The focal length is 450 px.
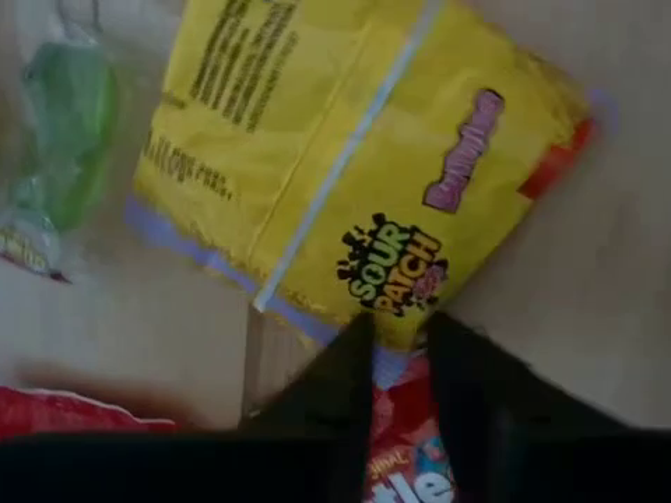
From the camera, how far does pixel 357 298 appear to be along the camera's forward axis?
0.09 metres

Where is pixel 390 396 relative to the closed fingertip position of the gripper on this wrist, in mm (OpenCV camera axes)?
(-1, 15, 0)

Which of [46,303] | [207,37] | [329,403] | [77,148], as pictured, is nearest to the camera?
[329,403]

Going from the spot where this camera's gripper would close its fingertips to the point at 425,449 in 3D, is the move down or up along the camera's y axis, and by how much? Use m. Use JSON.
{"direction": "down", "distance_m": 0.029}

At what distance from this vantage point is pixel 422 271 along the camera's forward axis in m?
0.09

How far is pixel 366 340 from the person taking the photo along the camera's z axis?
0.09m

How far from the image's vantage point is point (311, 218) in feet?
0.29

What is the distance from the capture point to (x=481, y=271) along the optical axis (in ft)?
0.34

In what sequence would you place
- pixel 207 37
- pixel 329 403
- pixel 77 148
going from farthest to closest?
pixel 77 148
pixel 207 37
pixel 329 403

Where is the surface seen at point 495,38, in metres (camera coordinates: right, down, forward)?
(0.027, -0.036, 0.076)

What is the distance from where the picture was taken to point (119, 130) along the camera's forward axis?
0.352 feet

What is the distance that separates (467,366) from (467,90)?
0.05 meters

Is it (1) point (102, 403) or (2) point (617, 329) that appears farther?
(1) point (102, 403)

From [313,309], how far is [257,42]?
0.05 m

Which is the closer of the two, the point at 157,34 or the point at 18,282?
the point at 157,34

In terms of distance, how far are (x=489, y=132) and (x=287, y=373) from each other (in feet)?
0.26

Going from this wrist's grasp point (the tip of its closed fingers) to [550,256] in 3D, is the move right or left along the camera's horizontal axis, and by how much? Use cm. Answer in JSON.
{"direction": "right", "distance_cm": 3.4}

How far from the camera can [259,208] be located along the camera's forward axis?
92 mm

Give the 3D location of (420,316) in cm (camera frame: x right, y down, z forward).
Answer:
(1.8, 1.4, 9.3)

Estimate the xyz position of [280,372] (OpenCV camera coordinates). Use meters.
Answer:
(-0.015, 0.033, 0.122)

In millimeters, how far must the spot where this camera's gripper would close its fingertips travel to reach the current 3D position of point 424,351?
9

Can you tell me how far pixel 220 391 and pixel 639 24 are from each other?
13.0 centimetres

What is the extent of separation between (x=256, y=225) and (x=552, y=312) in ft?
0.23

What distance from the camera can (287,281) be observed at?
9.5cm

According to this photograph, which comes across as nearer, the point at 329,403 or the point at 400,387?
the point at 329,403

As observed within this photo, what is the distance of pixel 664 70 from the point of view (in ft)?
0.28

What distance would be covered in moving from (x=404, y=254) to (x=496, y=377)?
0.095 feet
